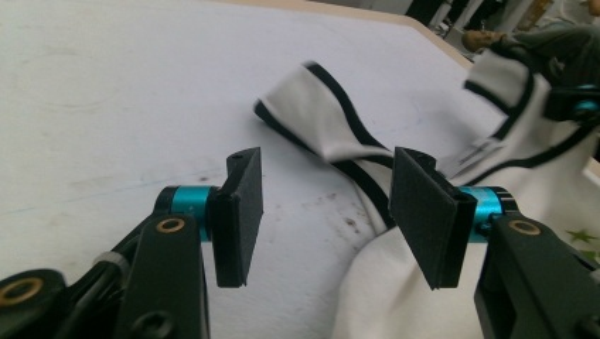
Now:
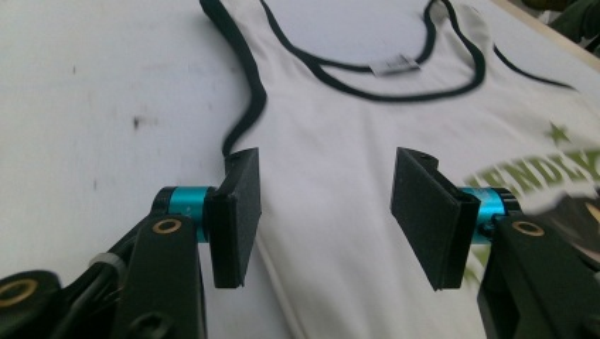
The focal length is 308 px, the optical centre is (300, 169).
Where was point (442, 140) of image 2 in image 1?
hidden
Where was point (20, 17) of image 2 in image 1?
out of view
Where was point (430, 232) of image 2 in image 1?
on the gripper
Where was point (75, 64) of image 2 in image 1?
out of view
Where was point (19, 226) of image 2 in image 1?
out of view
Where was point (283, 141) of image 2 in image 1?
[276, 296]
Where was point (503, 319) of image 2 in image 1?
on the gripper
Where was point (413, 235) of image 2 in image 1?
on the gripper
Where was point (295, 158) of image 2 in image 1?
[293, 325]
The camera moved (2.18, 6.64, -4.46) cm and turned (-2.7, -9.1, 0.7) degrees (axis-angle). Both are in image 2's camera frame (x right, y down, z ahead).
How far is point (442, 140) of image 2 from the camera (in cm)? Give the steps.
Match in image 1: hidden, so can't triangulate
Depth: about 21.7 cm
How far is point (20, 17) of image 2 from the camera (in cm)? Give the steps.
Match in image 1: out of view, so can't triangulate
Depth: about 20.1 cm
